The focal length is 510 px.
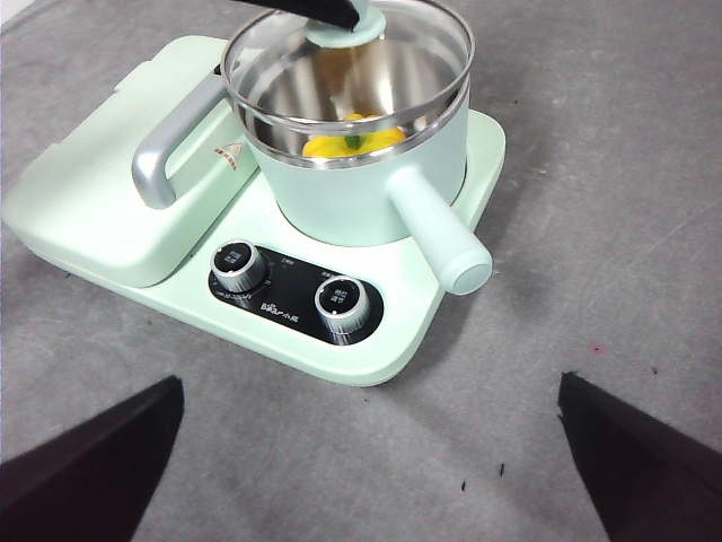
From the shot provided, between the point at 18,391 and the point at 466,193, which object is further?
the point at 18,391

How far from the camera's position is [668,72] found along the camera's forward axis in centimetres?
49.7

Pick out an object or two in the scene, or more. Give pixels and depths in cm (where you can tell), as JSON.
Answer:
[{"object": "lid", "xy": [422, 34]}, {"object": "pumpkin", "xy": [353, 142], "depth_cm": 29.8}, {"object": "steamer", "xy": [361, 198], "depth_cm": 32.0}]

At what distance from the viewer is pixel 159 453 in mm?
111

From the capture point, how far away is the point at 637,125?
18.27 inches

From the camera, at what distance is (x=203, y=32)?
681 millimetres

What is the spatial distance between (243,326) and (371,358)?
9.3cm

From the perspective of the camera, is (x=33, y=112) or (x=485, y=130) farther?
(x=33, y=112)

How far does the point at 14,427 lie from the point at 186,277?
178 millimetres

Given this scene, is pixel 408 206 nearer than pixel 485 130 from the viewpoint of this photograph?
Yes

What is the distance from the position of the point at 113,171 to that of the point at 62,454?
366 millimetres

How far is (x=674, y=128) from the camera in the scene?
17.94 inches

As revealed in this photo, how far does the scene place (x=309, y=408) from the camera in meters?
0.359

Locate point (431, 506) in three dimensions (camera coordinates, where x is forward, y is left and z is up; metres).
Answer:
(0.312, -0.037, -0.145)

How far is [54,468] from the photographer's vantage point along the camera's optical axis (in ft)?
0.266

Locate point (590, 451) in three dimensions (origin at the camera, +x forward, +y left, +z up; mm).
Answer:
(106, -46, -38)

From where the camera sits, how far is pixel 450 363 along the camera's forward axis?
363mm

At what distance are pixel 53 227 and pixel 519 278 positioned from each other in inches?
13.87
